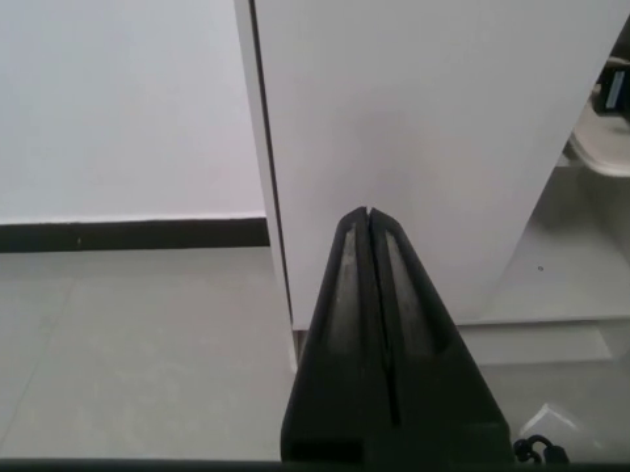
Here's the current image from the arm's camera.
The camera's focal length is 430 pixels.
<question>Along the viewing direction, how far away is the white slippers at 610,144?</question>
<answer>0.336 metres</answer>
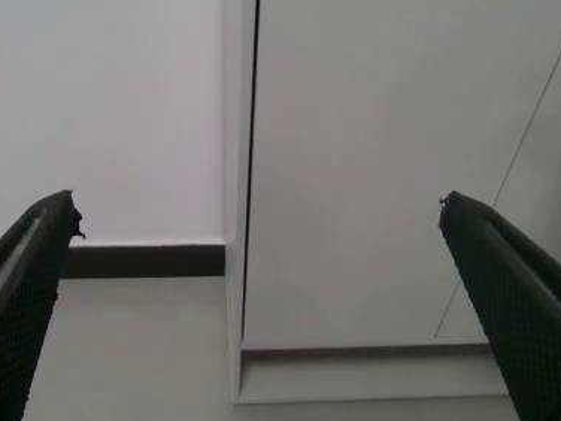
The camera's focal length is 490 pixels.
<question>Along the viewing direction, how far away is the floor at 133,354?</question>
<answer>0.594 metres</answer>
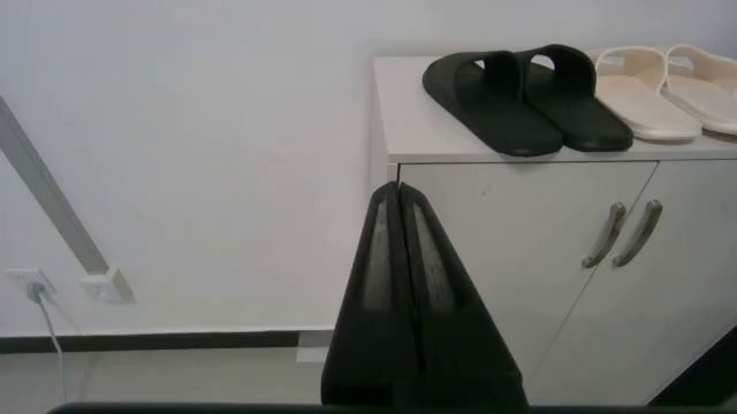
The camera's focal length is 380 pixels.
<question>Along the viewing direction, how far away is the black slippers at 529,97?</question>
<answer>0.328 metres</answer>
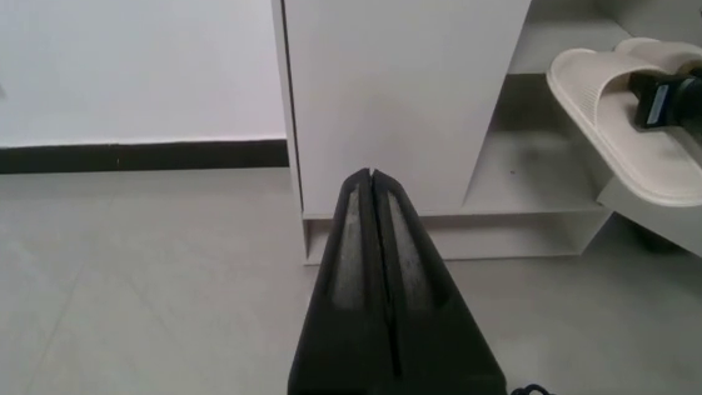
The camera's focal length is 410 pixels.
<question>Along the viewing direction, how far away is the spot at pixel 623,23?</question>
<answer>0.504 metres</answer>
